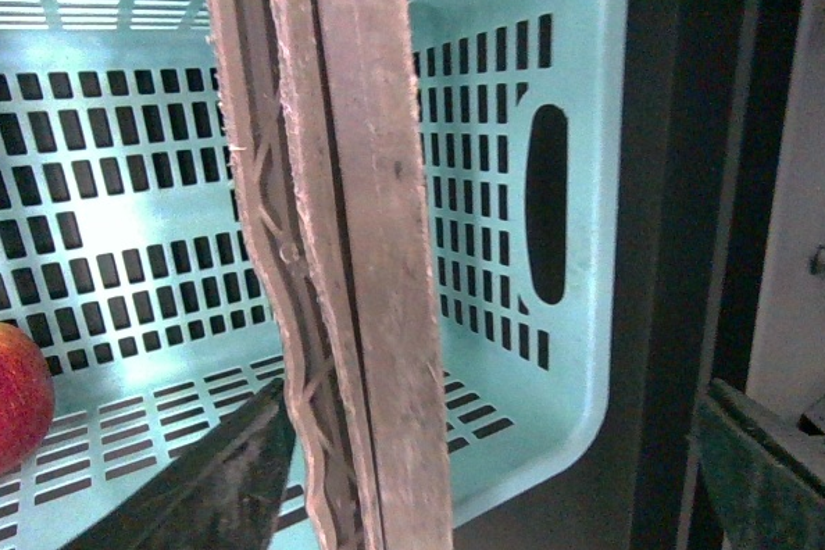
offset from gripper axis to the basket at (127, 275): left by 192 mm, down by 89 mm
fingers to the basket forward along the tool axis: 202 mm
